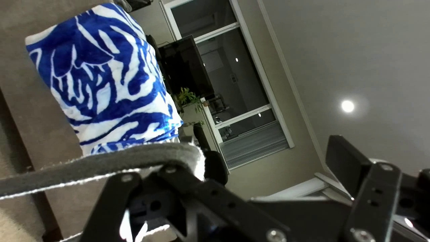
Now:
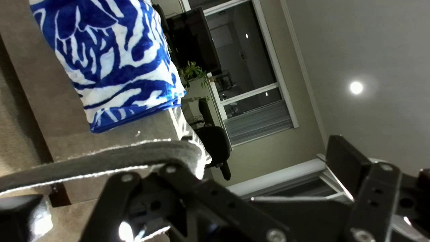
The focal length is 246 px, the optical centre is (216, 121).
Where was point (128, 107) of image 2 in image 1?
[126, 140]
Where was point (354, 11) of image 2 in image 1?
[338, 34]
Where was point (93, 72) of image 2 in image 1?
[89, 108]
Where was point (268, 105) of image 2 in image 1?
[262, 127]
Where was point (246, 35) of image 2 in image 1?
[236, 59]
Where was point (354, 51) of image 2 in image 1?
[342, 71]
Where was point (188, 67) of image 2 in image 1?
[181, 93]
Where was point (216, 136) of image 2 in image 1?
[212, 161]
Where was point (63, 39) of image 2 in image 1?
[59, 77]
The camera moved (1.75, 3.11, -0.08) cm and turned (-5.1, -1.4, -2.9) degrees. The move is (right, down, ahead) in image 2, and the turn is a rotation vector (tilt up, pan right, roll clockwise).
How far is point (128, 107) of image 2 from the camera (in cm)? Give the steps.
Match in image 1: (126, 140)
Lens distortion: small
Without the rotation = (126, 140) rotated by (5.1, 1.4, 2.9) degrees = (133, 114)
Disparity in y = 114 - 107 = 7 px, too small to triangulate
Depth: about 99.3 cm
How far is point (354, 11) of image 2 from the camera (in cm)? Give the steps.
Match in image 1: (338, 34)
Lens distortion: small
Without the rotation = (338, 34) rotated by (5.1, 1.4, 2.9) degrees = (355, 14)
Disparity in y = 14 - 11 = 3 px, too small to triangulate
Depth: about 231.9 cm
